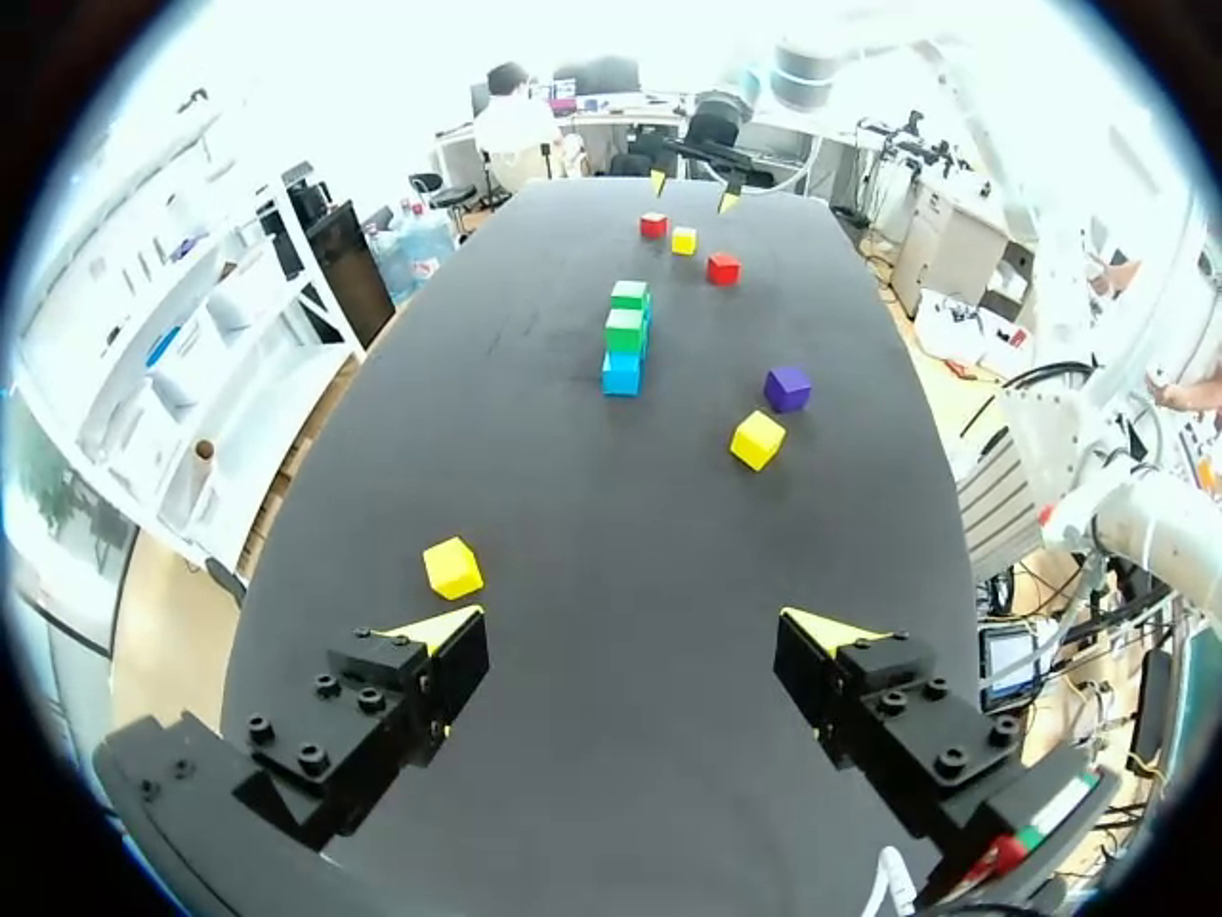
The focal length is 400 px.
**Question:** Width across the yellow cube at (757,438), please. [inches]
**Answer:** 1.4 in

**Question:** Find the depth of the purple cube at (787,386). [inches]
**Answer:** 13.1 in

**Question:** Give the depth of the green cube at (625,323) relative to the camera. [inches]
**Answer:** 13.2 in

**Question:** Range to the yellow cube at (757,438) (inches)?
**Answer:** 11.9 in

